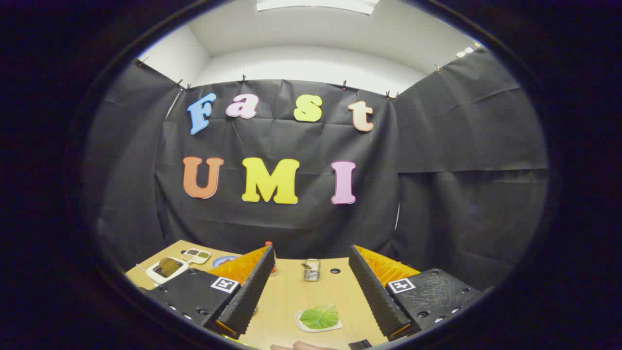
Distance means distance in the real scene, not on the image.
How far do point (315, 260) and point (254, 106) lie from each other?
113.9 cm

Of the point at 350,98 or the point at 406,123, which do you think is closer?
the point at 406,123

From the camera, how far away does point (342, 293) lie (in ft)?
1.599

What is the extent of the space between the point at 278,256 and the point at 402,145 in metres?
1.256

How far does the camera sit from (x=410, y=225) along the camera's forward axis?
858 millimetres

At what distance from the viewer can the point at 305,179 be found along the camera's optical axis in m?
0.974

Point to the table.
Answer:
[291,296]

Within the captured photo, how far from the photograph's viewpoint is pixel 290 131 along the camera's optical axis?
958 millimetres

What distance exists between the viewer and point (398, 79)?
1065 mm

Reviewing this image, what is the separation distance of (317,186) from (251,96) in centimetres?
88.1

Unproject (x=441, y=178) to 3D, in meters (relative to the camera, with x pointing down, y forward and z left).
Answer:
(0.002, 0.676, -0.717)

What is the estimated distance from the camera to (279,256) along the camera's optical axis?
3.034 ft

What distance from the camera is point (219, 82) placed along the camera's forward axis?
84.3 cm

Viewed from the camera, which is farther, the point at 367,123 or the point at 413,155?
the point at 367,123

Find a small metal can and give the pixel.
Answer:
(311, 270)

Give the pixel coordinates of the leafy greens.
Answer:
(319, 316)

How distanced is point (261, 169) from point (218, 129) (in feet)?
1.540

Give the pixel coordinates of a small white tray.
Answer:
[301,324]

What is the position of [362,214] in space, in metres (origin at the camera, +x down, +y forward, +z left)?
(0.283, 1.007, -0.316)

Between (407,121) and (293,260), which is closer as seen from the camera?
(293,260)

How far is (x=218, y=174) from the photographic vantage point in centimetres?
88.4

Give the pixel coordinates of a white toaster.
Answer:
(166, 269)
